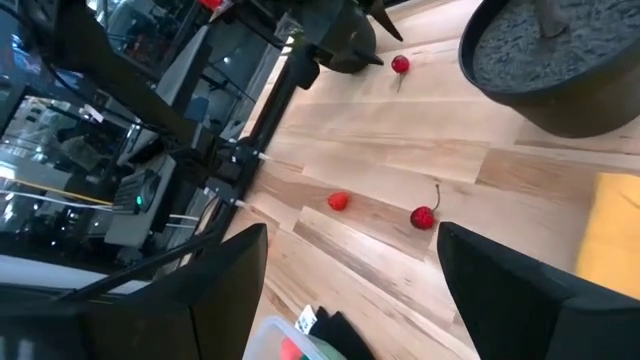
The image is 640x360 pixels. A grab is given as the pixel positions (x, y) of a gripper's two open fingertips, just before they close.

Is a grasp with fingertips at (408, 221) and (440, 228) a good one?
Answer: Yes

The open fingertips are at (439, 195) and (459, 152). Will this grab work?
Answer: No

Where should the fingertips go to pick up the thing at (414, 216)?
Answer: [[404, 215], [449, 225]]

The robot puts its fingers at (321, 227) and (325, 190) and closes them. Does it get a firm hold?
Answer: No

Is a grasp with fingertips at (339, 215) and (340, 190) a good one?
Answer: Yes

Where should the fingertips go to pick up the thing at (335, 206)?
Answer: [[333, 218], [348, 187]]

